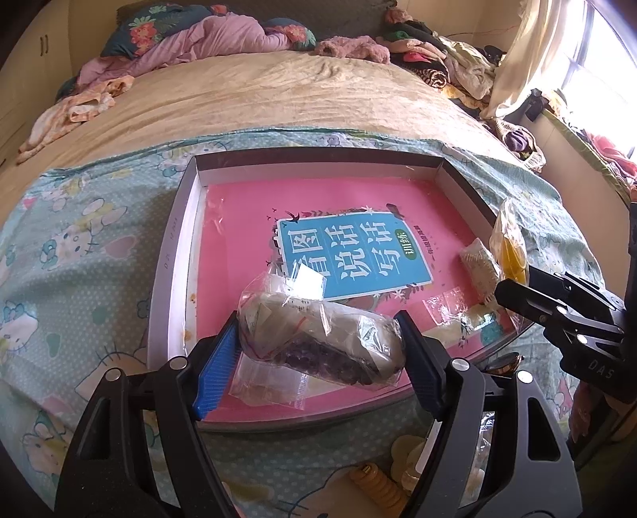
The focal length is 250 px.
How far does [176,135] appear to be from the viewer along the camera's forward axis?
11.77 inches

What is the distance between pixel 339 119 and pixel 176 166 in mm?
280

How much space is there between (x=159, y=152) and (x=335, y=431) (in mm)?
367

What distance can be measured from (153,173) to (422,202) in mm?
323

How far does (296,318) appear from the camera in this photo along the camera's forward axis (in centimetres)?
9.5

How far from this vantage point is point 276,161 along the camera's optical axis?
0.23 metres

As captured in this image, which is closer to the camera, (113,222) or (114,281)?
(114,281)

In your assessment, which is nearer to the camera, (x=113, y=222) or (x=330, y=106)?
(x=113, y=222)

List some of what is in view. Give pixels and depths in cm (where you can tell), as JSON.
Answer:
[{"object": "orange bead bracelet", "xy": [378, 486]}, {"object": "shallow dark box", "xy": [174, 254], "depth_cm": 15.2}, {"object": "blue label", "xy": [350, 254], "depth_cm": 19.6}]

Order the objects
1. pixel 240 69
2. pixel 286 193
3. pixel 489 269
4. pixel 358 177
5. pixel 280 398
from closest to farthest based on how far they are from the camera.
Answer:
pixel 280 398, pixel 489 269, pixel 286 193, pixel 358 177, pixel 240 69

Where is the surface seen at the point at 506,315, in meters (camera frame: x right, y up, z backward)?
(0.181, -0.059, -0.179)

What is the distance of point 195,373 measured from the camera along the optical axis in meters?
0.07

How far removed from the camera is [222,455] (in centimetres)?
9.5

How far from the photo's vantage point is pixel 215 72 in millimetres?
602

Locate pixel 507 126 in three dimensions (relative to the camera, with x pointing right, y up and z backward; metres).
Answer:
(1.220, 0.820, -1.058)

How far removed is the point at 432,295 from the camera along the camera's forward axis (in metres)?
0.18

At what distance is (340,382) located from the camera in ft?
0.30

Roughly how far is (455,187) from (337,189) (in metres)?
0.15
